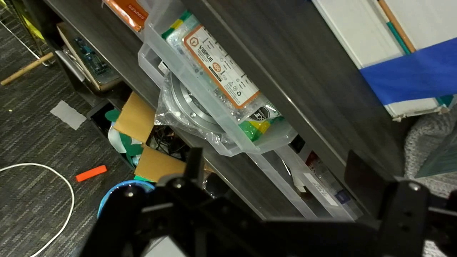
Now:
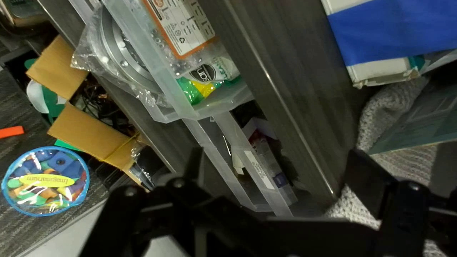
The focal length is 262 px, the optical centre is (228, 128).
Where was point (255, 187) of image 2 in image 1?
[318, 203]
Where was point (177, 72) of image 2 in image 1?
[238, 119]
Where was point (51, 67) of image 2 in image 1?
[128, 117]
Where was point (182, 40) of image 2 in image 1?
[239, 94]
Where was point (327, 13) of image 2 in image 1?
[359, 68]
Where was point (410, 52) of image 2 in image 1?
[436, 94]
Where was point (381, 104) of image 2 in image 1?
[421, 133]
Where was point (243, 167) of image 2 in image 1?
[304, 186]
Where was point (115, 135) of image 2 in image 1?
[185, 166]
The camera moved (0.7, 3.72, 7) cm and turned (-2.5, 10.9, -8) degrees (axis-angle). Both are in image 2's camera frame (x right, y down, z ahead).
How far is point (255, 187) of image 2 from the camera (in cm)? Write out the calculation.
Same point in image 1: (318, 203)
Lens distortion: small
Corrected for the turn = (318, 203) rotated by (2.5, -10.9, 8) degrees = (255, 196)
Parallax in y = 196 - 187 = 9 px, too small to triangulate
Depth by eye ~ 57.4 cm
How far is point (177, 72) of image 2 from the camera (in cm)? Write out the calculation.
Same point in image 1: (238, 119)
Lens distortion: small
Corrected for the turn = (238, 119) rotated by (2.5, -10.9, 8) degrees = (190, 105)
Parallax in y = 105 - 72 = 33 px
Pixels from centre = 105 - 128 = -23 px
Depth = (focal length * move down - pixels from centre * move ahead) / parallax = (262 * 3.72 - (-23) * 7) / 33 = (974.64 - (-161)) / 33 = 1135.64 / 33 = 34.4 cm
